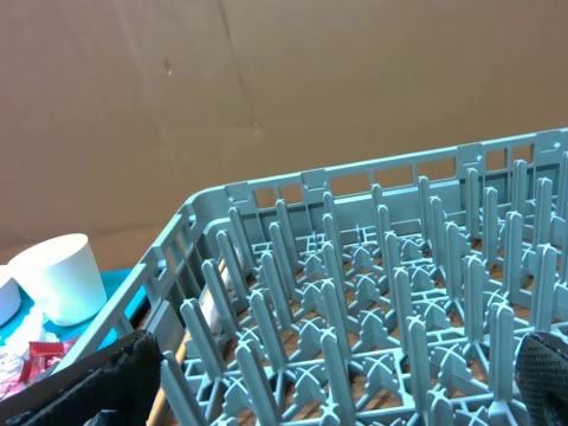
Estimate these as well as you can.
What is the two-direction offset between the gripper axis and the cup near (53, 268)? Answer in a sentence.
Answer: Move 28.9 cm left and 14.0 cm down.
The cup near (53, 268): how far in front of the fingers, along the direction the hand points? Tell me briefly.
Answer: The cup near (53, 268): 25.2 cm.
